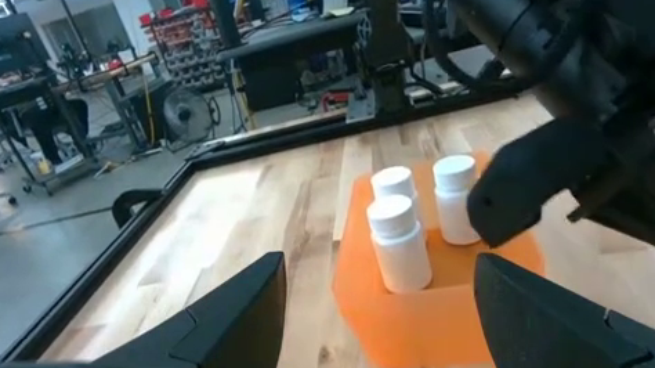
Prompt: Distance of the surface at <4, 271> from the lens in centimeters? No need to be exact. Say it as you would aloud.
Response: Two hundred fifty-nine centimetres

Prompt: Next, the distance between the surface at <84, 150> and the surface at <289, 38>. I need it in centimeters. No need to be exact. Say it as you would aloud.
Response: Three hundred twenty-six centimetres

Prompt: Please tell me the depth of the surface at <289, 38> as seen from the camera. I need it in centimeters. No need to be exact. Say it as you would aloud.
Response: One hundred six centimetres

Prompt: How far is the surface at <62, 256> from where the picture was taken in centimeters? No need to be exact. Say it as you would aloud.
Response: Two hundred fifty-seven centimetres

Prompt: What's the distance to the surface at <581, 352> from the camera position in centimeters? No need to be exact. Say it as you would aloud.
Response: Seven centimetres

